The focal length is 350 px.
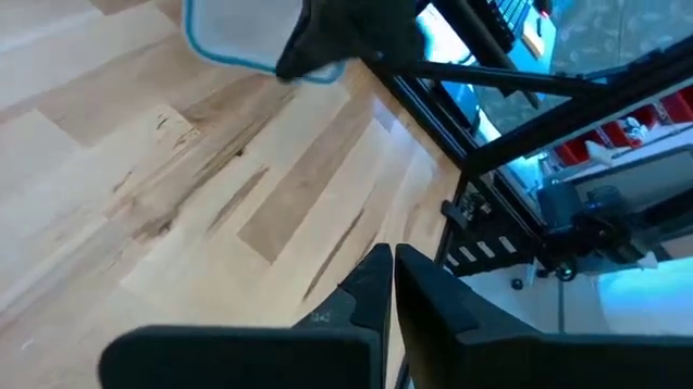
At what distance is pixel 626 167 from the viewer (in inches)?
79.42

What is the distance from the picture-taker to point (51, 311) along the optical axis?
231 mm

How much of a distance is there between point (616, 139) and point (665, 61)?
98.10 inches

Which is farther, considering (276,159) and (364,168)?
(364,168)

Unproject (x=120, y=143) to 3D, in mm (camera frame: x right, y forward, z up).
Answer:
(-191, 297, 43)

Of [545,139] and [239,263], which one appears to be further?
[545,139]

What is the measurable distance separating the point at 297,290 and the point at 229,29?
0.312m

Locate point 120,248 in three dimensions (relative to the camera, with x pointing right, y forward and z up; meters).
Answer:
(-0.173, 0.268, -0.041)

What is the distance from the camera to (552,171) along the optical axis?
2683 millimetres

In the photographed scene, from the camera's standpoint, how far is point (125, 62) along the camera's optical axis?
1.066 feet

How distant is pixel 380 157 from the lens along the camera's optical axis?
50.3cm

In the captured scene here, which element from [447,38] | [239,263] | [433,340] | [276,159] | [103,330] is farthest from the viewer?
[447,38]

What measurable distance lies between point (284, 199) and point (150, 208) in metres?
0.129

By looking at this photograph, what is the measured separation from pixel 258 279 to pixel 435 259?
0.265m

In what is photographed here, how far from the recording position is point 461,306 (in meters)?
0.065

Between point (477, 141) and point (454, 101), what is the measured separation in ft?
0.277

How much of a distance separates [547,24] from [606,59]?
1.521 metres

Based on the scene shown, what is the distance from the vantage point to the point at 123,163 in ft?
0.960

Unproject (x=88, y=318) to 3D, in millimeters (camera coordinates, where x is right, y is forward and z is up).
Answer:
(-178, 240, -86)

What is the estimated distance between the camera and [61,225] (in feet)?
0.822

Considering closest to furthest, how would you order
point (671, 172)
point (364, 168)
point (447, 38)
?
point (364, 168) → point (447, 38) → point (671, 172)

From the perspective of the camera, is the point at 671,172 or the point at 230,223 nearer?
the point at 230,223

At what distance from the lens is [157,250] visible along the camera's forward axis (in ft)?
0.931
